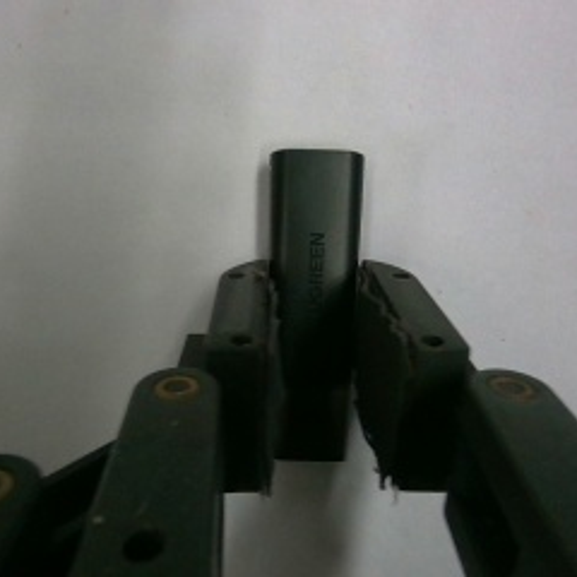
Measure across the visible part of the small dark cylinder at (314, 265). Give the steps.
Actual span ≈ 5.3 cm
Edges: (311, 458), (317, 150)
Span in the image = sqrt((317 - 311)^2 + (458 - 150)^2) = 308 px
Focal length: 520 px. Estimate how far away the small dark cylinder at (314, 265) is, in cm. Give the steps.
Distance from the camera = focal length * actual span / span in the image = 520 * 5.3 / 308 = 8.9 cm
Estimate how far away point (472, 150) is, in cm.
10.9
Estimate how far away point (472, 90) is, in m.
0.109
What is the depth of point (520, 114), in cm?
10.9
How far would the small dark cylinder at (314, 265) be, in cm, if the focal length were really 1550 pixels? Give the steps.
Distance from the camera = focal length * actual span / span in the image = 1550 * 5.3 / 308 = 26.7 cm
